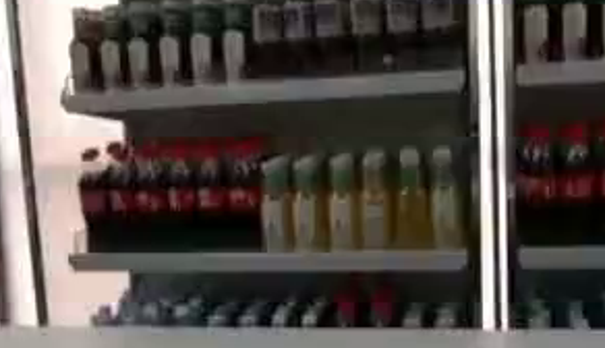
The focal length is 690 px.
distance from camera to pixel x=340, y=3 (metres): 1.46
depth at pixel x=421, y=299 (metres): 1.52
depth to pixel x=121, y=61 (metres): 1.57
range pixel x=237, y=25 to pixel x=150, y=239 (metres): 0.51
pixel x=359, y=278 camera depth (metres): 1.58
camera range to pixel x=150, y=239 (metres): 1.56
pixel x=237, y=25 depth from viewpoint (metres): 1.52
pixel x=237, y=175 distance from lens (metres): 1.49
